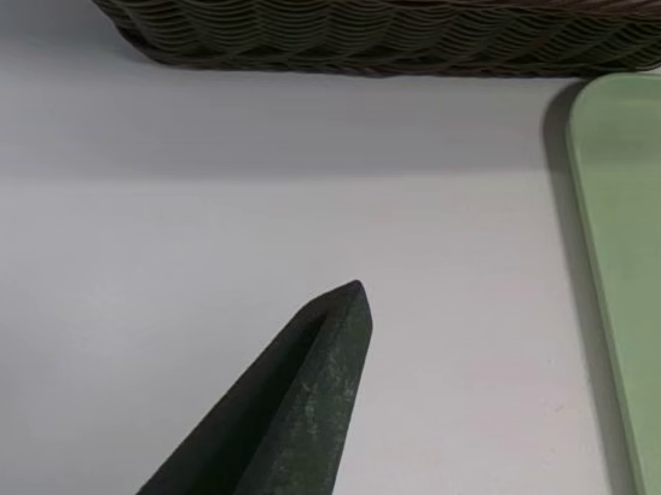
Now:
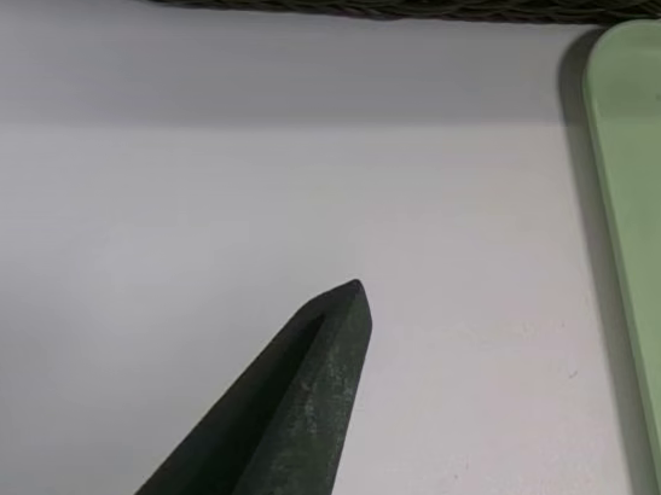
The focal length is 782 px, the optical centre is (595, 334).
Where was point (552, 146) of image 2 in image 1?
[537, 192]
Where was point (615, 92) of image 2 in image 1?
[597, 140]
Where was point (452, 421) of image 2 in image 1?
[444, 454]
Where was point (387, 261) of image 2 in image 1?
[382, 302]
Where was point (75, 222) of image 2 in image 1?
[89, 270]
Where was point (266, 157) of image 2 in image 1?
[268, 207]
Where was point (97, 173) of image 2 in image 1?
[110, 224]
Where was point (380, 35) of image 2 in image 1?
[374, 91]
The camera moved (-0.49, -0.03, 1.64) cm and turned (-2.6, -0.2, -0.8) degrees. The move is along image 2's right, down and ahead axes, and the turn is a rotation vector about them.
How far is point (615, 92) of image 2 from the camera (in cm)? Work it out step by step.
Match in image 1: (597, 140)
Lens distortion: small
Corrected for the turn = (597, 140) rotated by (2.6, 0.2, 0.8) degrees = (603, 102)
Disparity in x = 603 - 615 = -12 px
Pixels from centre = 603 - 595 = 8 px
Depth = (focal length × move right - pixels from centre × move ahead) / disparity = (782 × (-0.49) - 8 × 1.64) / (-12) = (-383.18 - 13.12) / (-12) = -396.3 / (-12) = 33.0 cm
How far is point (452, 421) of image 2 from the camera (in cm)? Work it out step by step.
Match in image 1: (444, 454)
Lens distortion: small
Corrected for the turn = (444, 454) rotated by (2.6, 0.2, 0.8) degrees = (446, 416)
Disparity in x = 446 - 452 = -6 px, too small to triangulate
Depth ≈ 27.5 cm
